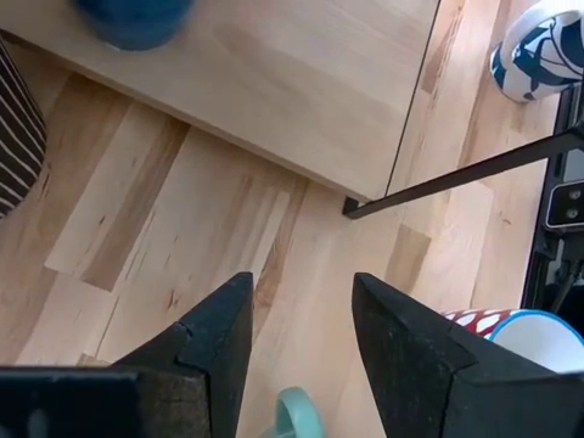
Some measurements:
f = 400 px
sideways alignment to the red-and-white patterned mug: right: 138 millimetres
forward gap from the jaw tips along the gripper's axis to the red-and-white patterned mug: 94 millimetres
EE vertical move in image to aim at the red-and-white patterned mug: down
